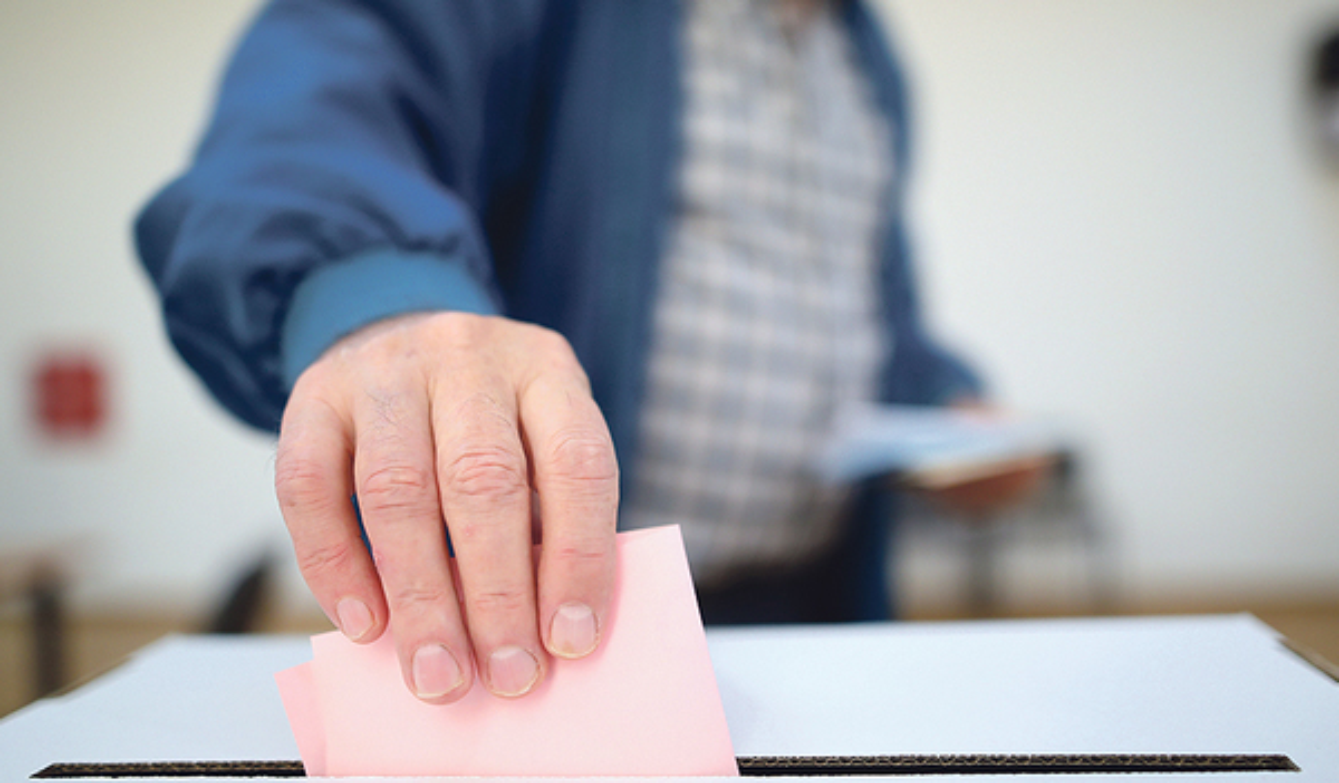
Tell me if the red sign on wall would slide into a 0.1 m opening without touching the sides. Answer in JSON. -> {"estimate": false}
